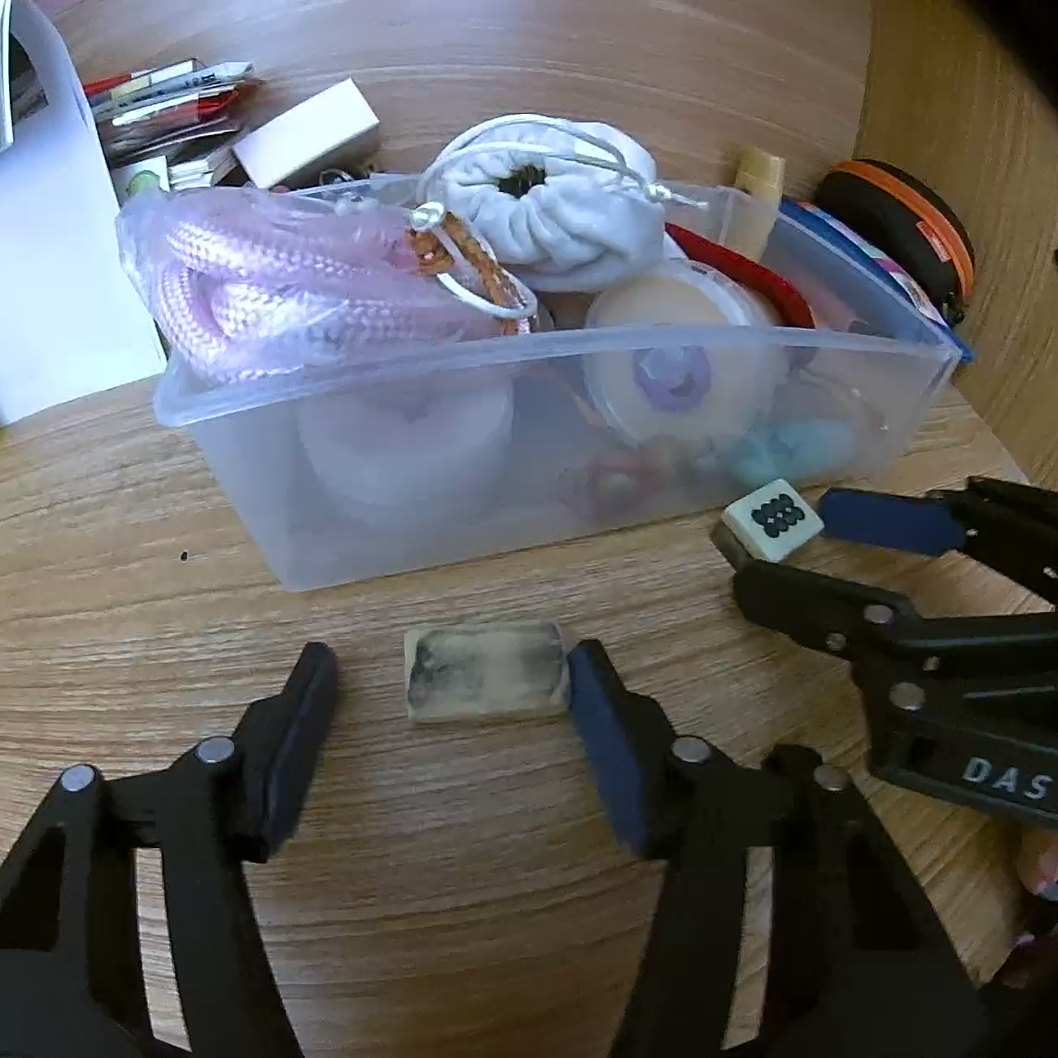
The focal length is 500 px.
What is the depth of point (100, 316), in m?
0.185
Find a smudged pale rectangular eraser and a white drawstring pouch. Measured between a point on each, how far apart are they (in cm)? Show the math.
Smudged pale rectangular eraser: at (488, 670), depth ≈ 11.6 cm
White drawstring pouch: at (566, 200), depth ≈ 10.9 cm
Gap across the image ≈ 12.1 cm
Depth gap = 11.6 - 10.9 = 0.7 cm
Straight-line distance = sqrt(gap across the image^2 + depth gap^2) = sqrt(12.1^2 + 0.7^2) = 12.1 cm
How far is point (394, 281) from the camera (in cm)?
9.3
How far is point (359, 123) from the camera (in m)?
0.188
